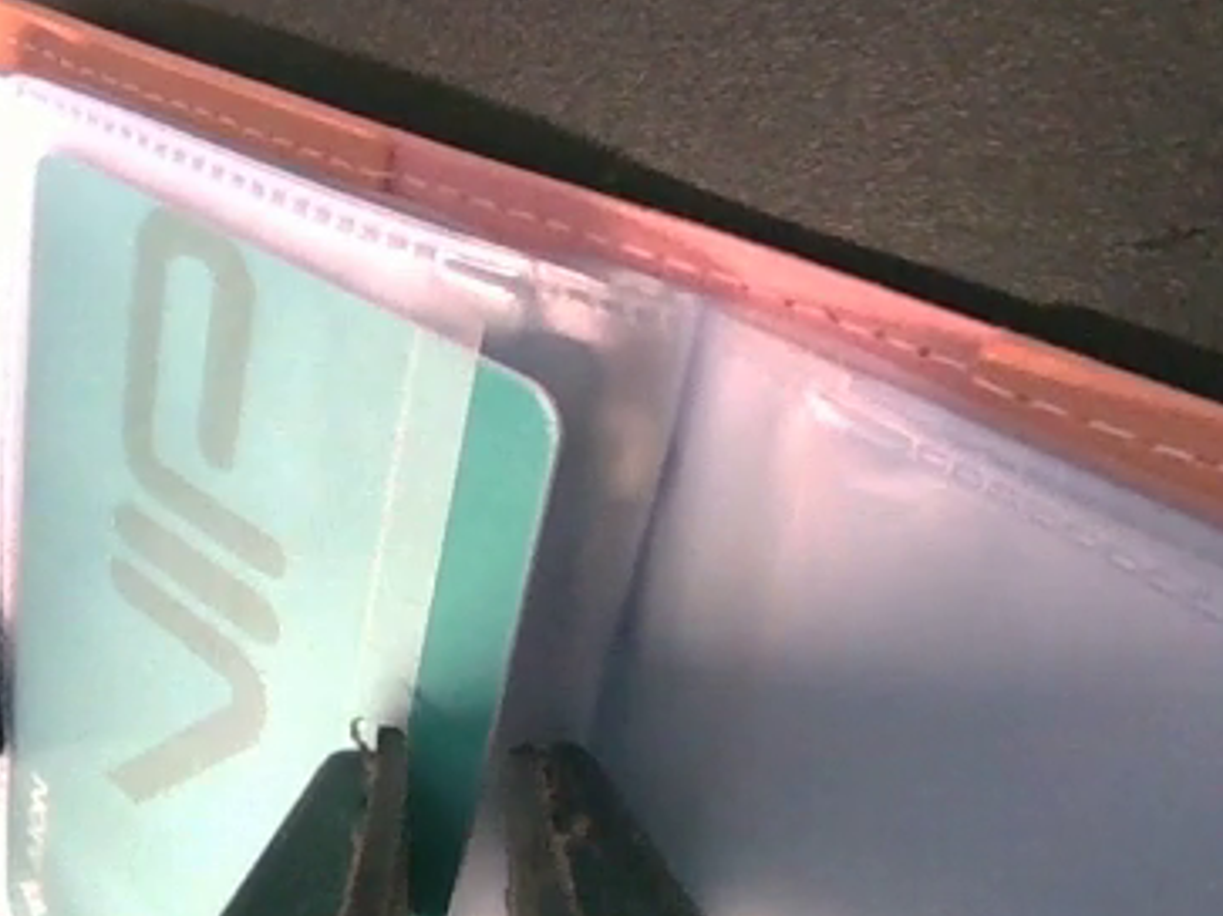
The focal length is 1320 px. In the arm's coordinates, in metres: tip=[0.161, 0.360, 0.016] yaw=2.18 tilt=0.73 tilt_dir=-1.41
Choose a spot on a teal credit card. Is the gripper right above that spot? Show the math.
Teal credit card: pixel (281, 486)
Going straight down, the gripper lands at: (459, 816)
Gap right in the image: about -0.013 m
Gap up in the image: about 0.024 m
Image right, in the arm's axes = (cos(yaw), sin(yaw)) = (cos(2.18), sin(2.18)) = (-0.572, 0.820)
Image up, in the arm's axes = (-sin(yaw), cos(yaw)) = (-0.820, -0.572)
Move = gap right * image right + gap up * image up = -0.013 * (-0.572, 0.820) + 0.024 * (-0.820, -0.572) = (-0.012, -0.024) m
Goal = tip + move = (0.161, 0.360) + (-0.012, -0.024) = (0.149, 0.336) m
Distance to move = sqrt((-0.012)^2 + (-0.024)^2) = 0.027 m
Lined up (within 0.02 m)? 0.027 >= 0.02, so no
